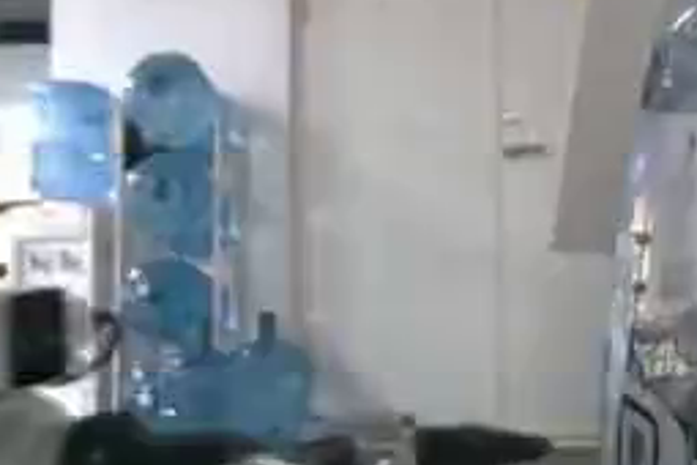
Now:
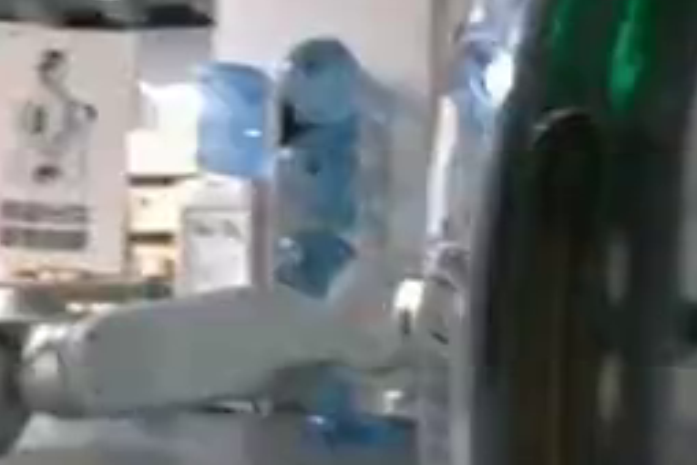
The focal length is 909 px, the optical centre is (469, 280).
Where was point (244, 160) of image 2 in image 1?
[85, 185]
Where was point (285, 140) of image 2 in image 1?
[131, 164]
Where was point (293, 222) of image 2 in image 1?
[142, 252]
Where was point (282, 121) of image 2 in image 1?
[127, 143]
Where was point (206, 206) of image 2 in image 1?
[41, 236]
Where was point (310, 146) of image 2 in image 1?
[158, 169]
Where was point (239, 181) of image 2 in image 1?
[78, 209]
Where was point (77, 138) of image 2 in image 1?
out of view
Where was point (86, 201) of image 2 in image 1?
out of view
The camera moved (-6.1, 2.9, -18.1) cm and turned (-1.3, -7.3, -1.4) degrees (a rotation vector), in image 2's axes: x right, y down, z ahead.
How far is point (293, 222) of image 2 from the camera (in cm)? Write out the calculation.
In image 1: (142, 252)
Lens distortion: small
Corrected for the turn = (142, 252) rotated by (1.3, 7.3, 1.4) degrees = (268, 226)
Parallax in x = 268 - 293 = -25 px
Pixels from centre = 268 - 469 = -201 px
Depth = (focal length × move right - pixels from centre × move ahead) / parallax = (909 × (-6.1) - (-201) × (-18.1)) / (-25) = (-5544.9 - 3638.1) / (-25) = -9183 / (-25) = 367.3 cm
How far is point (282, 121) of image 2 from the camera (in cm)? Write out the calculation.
In image 1: (127, 143)
Lens distortion: small
Corrected for the turn = (127, 143) rotated by (1.3, 7.3, 1.4) degrees = (256, 121)
Parallax in x = 256 - 282 = -26 px
Pixels from centre = 256 - 469 = -213 px
Depth = (focal length × move right - pixels from centre × move ahead) / parallax = (909 × (-6.1) - (-213) × (-18.1)) / (-26) = (-5544.9 - 3855.3) / (-26) = -9400.2 / (-26) = 361.5 cm
